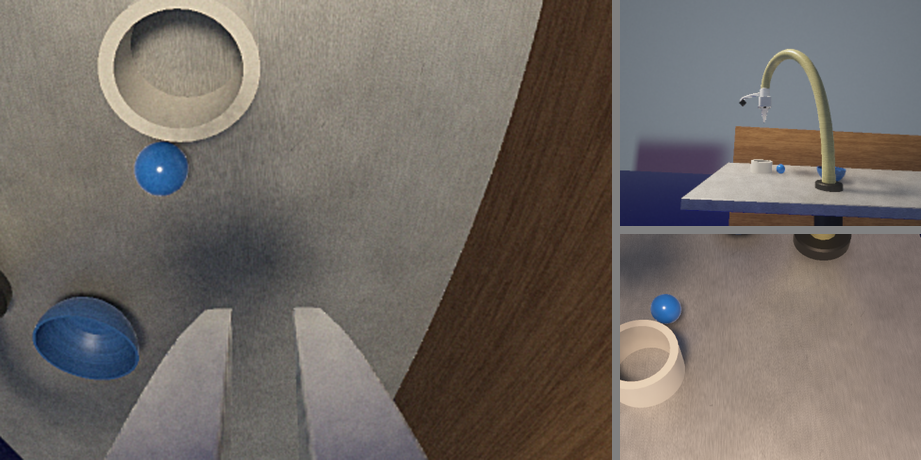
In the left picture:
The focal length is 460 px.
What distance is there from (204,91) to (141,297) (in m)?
0.228

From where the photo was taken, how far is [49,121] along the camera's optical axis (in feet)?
0.992

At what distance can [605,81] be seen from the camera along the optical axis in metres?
0.515

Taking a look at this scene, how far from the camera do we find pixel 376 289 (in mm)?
460

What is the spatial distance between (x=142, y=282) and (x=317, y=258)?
0.169 meters

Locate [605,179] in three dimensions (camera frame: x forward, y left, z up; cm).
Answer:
(53.2, -40.4, 7.4)

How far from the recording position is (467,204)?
399mm

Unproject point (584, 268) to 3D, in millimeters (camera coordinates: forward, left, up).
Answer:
(575, -398, -47)

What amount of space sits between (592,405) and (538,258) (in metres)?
0.252

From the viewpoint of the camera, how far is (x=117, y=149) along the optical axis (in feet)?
1.073

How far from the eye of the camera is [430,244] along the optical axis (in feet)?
1.400

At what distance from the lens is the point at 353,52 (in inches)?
11.84

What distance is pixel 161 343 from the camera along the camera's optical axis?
0.486 meters

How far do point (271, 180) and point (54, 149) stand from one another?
174 millimetres

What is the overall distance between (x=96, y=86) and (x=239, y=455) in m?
0.638

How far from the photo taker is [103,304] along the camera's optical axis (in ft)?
1.330

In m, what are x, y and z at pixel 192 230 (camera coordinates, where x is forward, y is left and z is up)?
(0.387, 0.097, 0.000)
